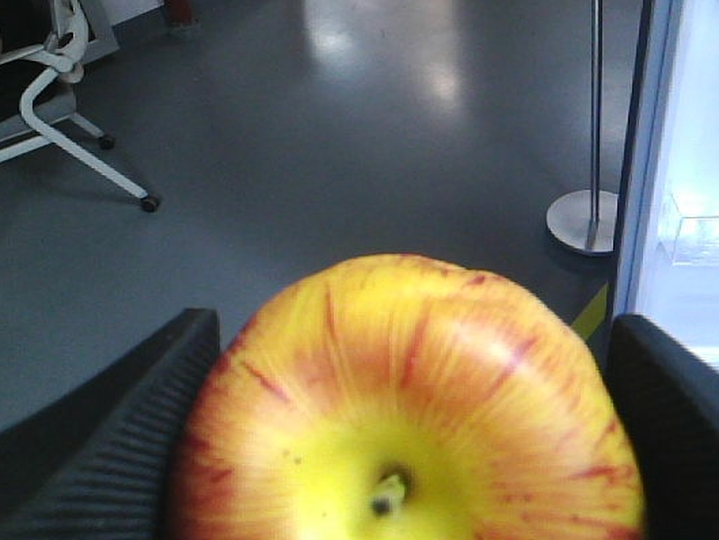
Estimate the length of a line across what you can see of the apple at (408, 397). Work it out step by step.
True size ≈ 5.7 cm
Opposite edges: (198, 397), (608, 397)
Apparent size = 608 - 198 = 410 px
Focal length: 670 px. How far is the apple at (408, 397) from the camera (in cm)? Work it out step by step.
Distance = focal length · true size / apparent size = 670 · 5.7 / 410 = 9.3 cm
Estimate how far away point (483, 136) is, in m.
2.36
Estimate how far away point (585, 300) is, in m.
1.69
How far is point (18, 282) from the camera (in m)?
1.95
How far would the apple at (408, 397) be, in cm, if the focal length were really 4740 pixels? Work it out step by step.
Distance = focal length · true size / apparent size = 4740 · 5.7 / 410 = 65.9 cm
